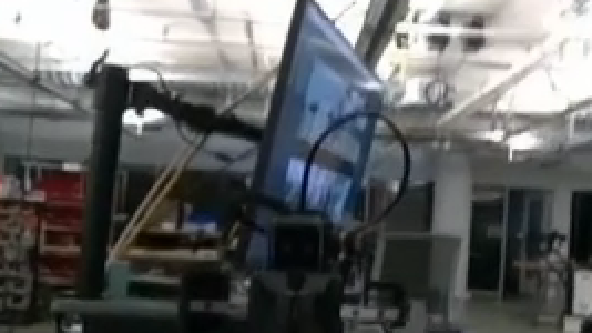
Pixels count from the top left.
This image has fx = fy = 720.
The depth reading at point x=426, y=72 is 18 ft.
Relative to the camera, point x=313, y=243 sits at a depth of 2 ft.
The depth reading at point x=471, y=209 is 18 ft.
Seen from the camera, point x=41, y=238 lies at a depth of 18 ft.
